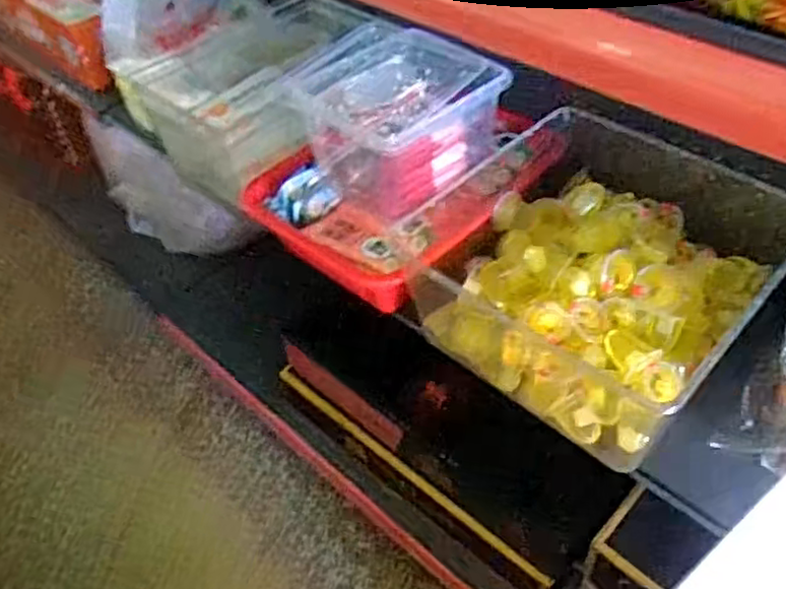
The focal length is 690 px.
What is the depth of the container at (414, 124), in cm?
81.1
